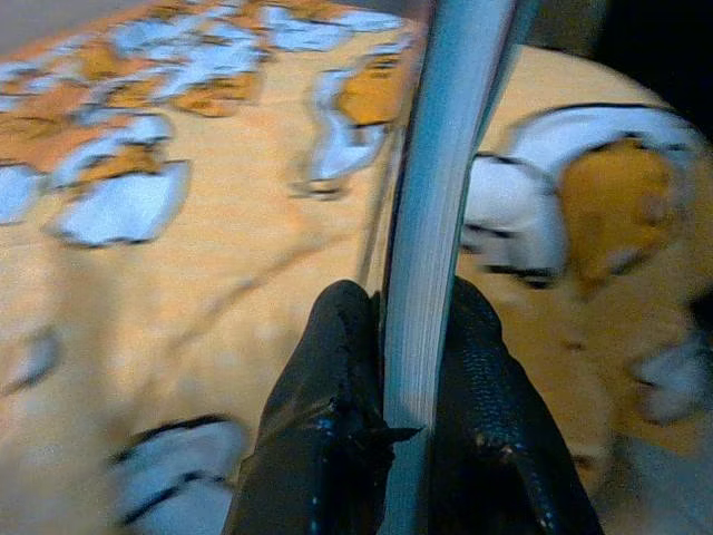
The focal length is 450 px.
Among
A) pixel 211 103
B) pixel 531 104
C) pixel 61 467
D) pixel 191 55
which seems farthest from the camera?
pixel 191 55

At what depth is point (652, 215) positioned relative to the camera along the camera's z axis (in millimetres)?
385

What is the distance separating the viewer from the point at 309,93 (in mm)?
492

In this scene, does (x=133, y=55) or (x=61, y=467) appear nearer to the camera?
(x=61, y=467)

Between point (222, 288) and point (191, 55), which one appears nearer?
point (222, 288)

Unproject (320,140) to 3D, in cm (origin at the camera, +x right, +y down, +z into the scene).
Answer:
(-3.4, -11.6, 41.9)

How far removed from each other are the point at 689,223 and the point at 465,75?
460 millimetres

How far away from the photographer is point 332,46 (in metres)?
0.586

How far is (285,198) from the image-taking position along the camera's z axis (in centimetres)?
37.3

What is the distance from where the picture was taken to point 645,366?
1.493ft

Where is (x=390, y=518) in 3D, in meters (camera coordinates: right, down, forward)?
(0.005, 0.038, 0.068)

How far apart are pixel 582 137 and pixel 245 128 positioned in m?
0.320

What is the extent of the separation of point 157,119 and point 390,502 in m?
0.562

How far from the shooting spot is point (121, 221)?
401 millimetres

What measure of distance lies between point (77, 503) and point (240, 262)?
0.559ft

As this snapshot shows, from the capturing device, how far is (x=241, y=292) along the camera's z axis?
1.024 ft

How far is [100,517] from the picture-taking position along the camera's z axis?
257 mm

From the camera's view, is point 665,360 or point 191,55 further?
point 191,55

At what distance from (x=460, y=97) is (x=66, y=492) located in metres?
0.291

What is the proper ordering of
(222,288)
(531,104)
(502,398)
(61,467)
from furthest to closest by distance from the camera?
(531,104) → (222,288) → (61,467) → (502,398)

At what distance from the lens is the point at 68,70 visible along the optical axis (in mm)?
868

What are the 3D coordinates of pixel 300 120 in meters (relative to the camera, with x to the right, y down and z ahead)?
(-0.057, -0.145, 0.453)

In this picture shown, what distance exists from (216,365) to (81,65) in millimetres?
839
